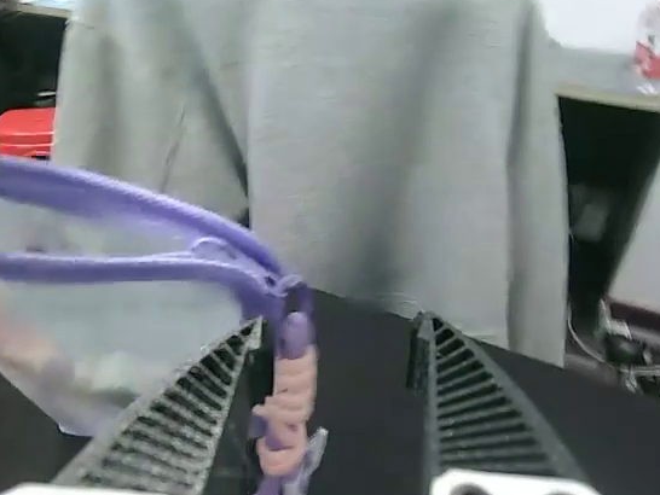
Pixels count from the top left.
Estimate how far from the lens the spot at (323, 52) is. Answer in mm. 579 mm
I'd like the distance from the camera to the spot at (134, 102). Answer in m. 0.667 m
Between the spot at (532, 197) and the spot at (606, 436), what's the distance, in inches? 14.3 in
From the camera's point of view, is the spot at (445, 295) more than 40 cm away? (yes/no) yes
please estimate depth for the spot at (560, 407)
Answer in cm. 35.7 cm
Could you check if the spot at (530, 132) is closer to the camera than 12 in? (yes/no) no
